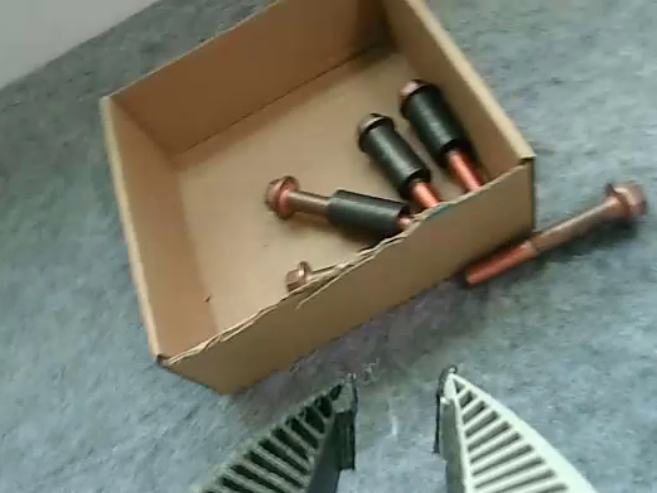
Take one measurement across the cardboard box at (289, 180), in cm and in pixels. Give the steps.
True size ≈ 15.4 cm
Endpoints: (132, 267), (477, 76)
Size in pixels = √((477 - 132)² + (267 - 76)²) = 394 px
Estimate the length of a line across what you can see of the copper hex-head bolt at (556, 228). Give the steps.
True size ≈ 6.2 cm
Endpoints: (491, 255), (644, 193)
Size in pixels = √((644 - 491)² + (255 - 193)²) = 165 px
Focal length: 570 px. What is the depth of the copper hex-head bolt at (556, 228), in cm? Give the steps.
Distance from the camera = focal length · true size / size in pixels = 570 · 6.2 / 165 = 21.4 cm
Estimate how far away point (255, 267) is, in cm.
27.5
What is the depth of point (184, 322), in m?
0.24
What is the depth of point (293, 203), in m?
0.27
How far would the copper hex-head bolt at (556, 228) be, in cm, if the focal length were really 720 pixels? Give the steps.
Distance from the camera = focal length · true size / size in pixels = 720 · 6.2 / 165 = 27.1 cm
